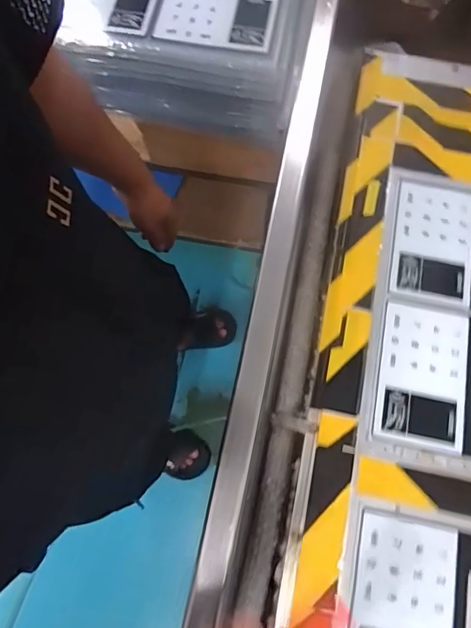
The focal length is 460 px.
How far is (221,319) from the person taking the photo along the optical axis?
1375 mm

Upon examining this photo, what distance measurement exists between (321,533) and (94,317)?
0.992 ft

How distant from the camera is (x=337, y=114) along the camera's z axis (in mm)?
551

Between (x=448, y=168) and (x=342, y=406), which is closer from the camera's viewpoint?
(x=342, y=406)

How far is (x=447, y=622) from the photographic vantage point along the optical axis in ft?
1.47

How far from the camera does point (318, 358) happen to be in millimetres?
507

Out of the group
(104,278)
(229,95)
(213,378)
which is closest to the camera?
(104,278)

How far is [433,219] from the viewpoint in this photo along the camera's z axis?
0.53m

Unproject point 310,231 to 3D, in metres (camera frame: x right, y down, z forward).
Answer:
(0.091, -0.101, 0.548)

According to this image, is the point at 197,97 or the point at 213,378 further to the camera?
the point at 213,378

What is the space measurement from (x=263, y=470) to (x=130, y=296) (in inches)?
9.00

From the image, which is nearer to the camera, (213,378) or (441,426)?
(441,426)

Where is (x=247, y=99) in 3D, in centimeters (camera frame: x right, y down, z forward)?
(1.7, -27.9, 57.3)

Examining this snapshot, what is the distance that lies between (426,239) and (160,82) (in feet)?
1.28

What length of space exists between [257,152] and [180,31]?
0.905 feet

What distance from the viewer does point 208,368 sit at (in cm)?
134.2

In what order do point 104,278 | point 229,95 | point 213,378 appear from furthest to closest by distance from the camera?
point 213,378, point 229,95, point 104,278

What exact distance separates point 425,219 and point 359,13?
0.37 metres

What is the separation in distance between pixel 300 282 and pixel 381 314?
0.325 ft

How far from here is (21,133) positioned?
1.231 feet

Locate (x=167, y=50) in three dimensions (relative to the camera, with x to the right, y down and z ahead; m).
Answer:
(-0.083, -0.324, 0.540)

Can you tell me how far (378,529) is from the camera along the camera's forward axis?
1.523 ft

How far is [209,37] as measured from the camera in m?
0.54
